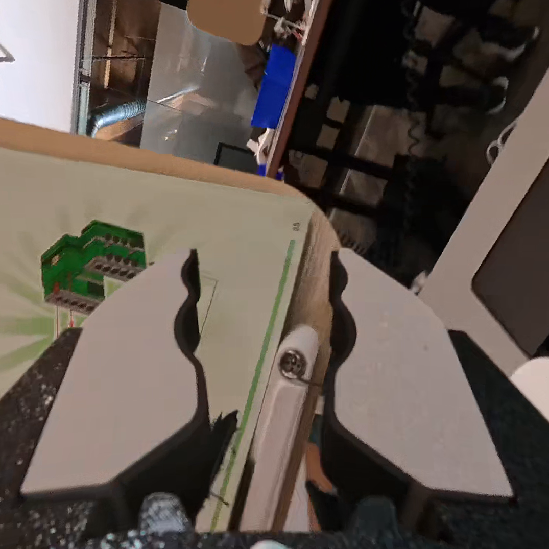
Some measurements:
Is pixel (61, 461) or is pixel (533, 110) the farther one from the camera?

Pixel (533, 110)

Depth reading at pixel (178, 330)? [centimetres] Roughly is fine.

Roughly 9 centimetres

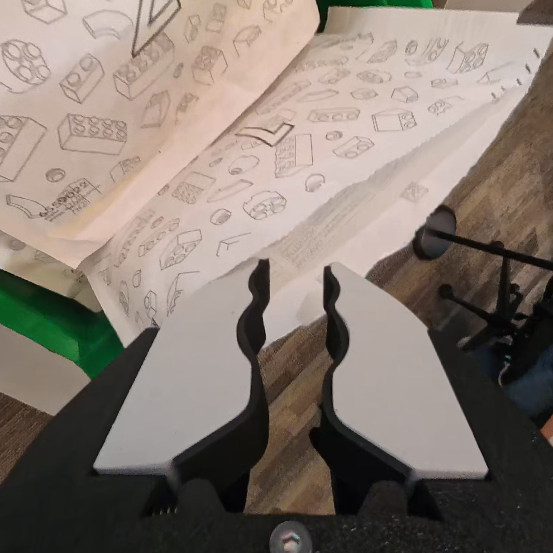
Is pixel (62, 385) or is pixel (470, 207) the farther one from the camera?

Pixel (470, 207)

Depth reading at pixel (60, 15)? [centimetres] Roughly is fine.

Roughly 12 centimetres

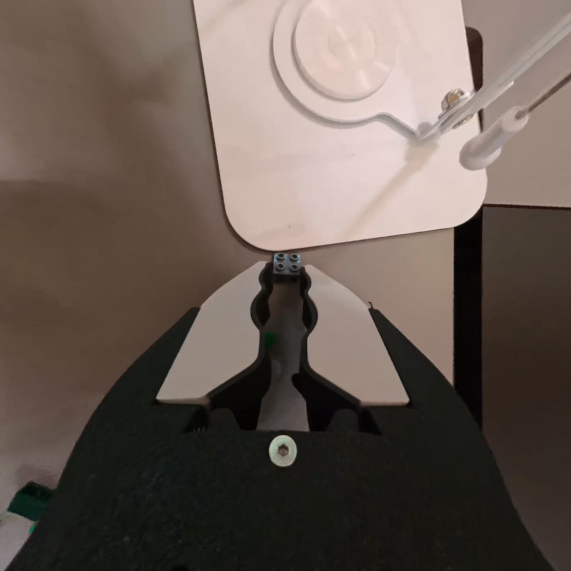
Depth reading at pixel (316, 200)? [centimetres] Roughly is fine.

Roughly 15 centimetres

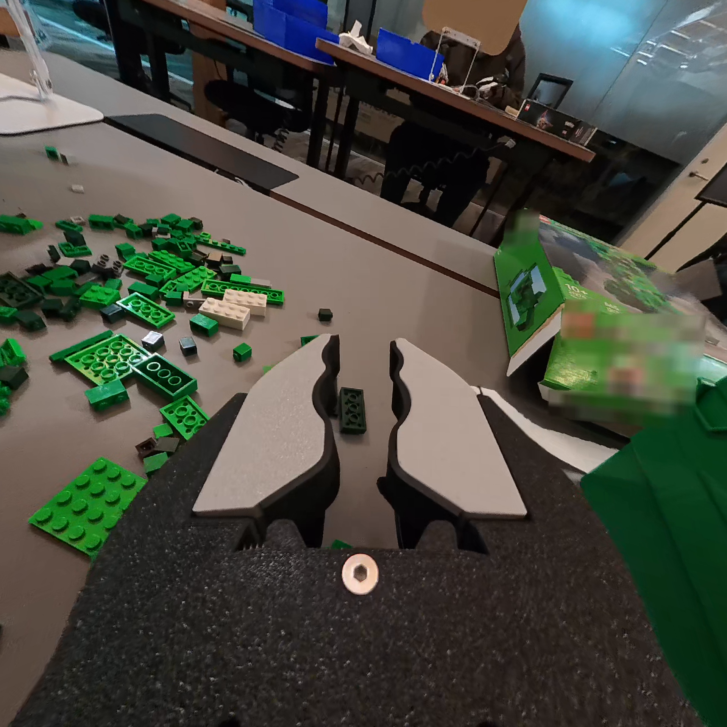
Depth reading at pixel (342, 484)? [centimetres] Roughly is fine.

Roughly 18 centimetres

